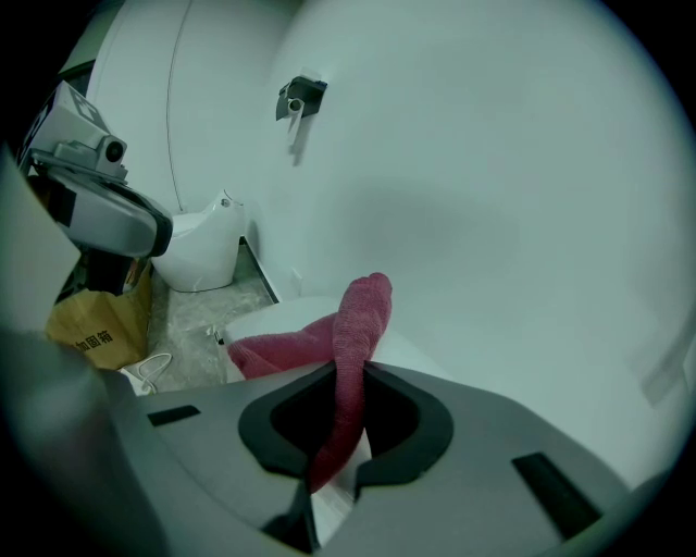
- Determine whether the pink cloth at x=342, y=349 or point x=439, y=382 is closer to the camera.
- point x=439, y=382
- Determine whether point x=445, y=203 or point x=497, y=294 is closer to the camera.
- point x=497, y=294
- Determine whether point x=472, y=157 or point x=438, y=158 is closer to the camera.
- point x=472, y=157
